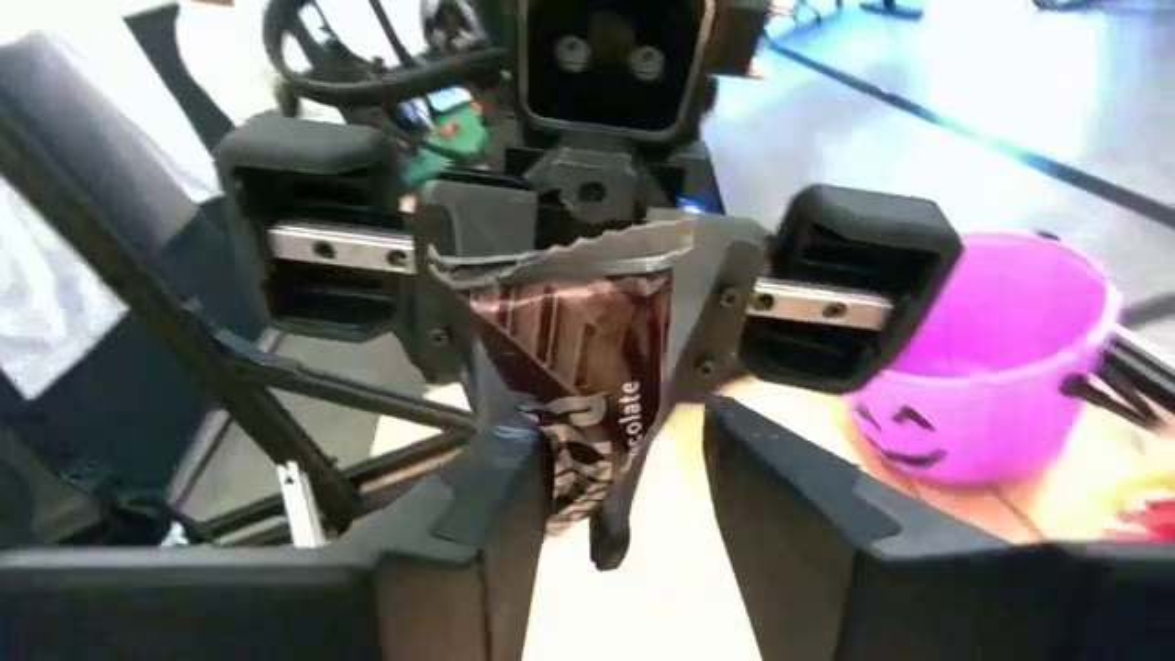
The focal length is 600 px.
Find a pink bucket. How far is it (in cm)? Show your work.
Pixel: (964, 414)
Endpoints: (917, 477), (1079, 252)
Span in pixels = √((1079 − 917)² + (477 − 252)²) = 277 px
Actual span ≈ 19.1 cm
Depth = focal length × actual span / span in pixels = 600 × 19.1 / 277 = 41.4 cm
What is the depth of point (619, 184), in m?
0.152
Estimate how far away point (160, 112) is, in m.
3.166
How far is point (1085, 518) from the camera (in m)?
0.400
